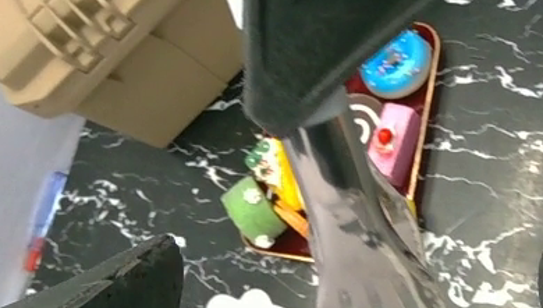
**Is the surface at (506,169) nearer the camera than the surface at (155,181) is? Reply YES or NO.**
YES.

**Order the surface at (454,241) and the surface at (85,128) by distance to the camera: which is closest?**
The surface at (454,241) is in front.

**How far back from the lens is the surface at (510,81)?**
That's 0.52 m.

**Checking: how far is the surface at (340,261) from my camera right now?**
The surface at (340,261) sits about 0.18 m away.

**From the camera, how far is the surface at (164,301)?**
Its depth is about 0.14 m.

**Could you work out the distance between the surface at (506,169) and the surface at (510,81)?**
Estimated: 0.08 m.

